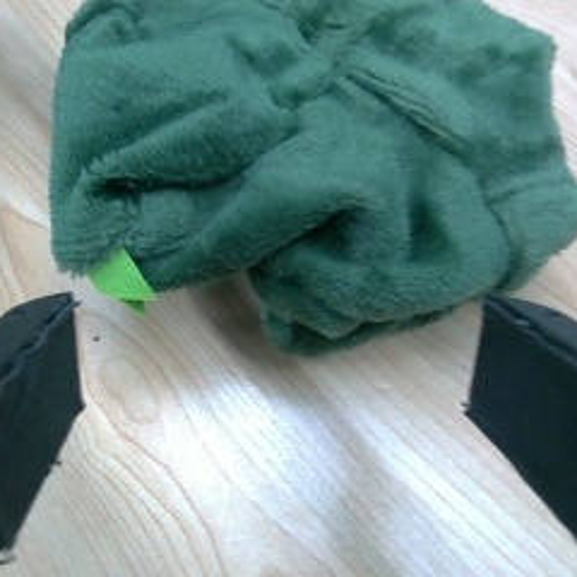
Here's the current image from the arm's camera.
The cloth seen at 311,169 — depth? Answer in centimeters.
approximately 12.8cm
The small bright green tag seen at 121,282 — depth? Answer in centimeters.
approximately 12.6cm
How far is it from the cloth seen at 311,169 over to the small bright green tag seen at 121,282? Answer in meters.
approximately 0.054m
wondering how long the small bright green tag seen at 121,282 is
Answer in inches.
approximately 0.6in
